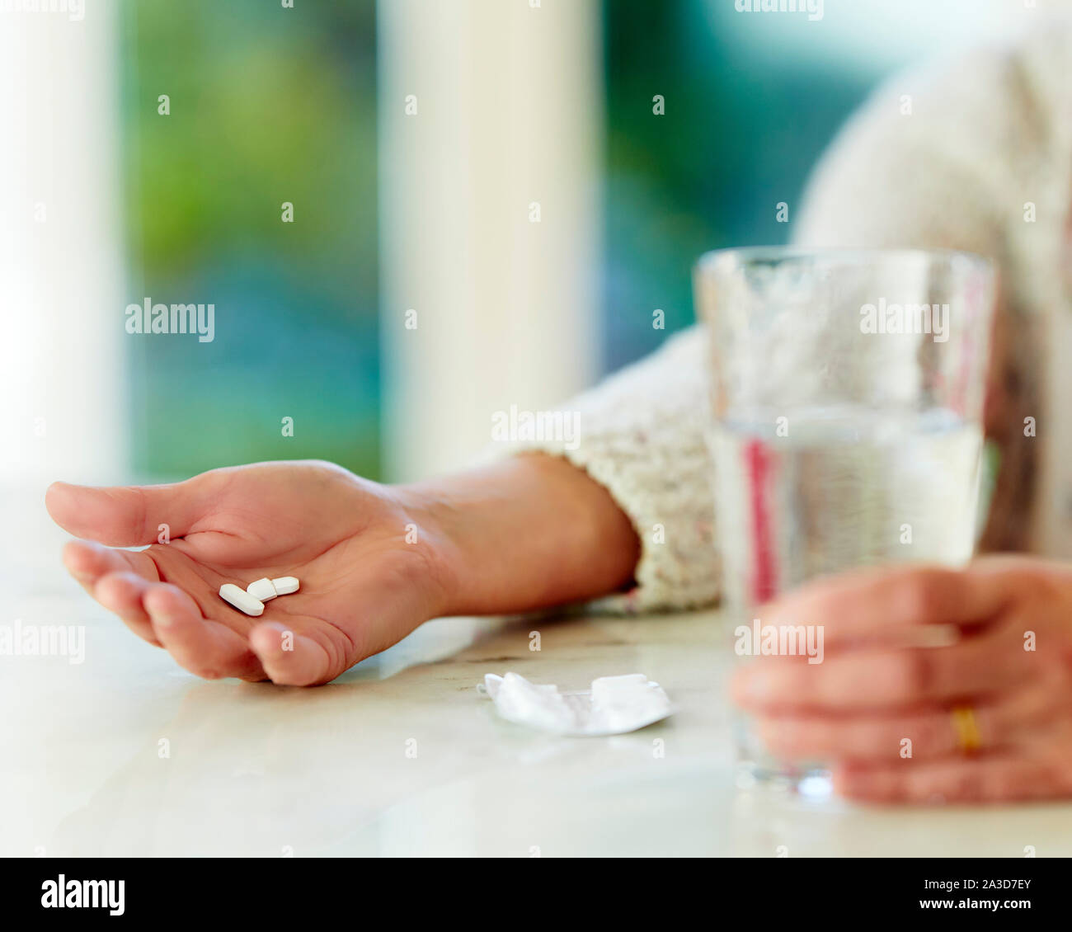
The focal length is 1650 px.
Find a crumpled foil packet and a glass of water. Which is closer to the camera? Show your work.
Crumpled foil packet: pixel (580, 704), depth ~ 52.7 cm
Glass of water: pixel (840, 422), depth ~ 44.7 cm
Compare the depths: 44.7 < 52.7
Closer to the camera: glass of water
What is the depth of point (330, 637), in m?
0.558
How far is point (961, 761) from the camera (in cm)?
44.8
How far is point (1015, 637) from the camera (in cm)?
44.3
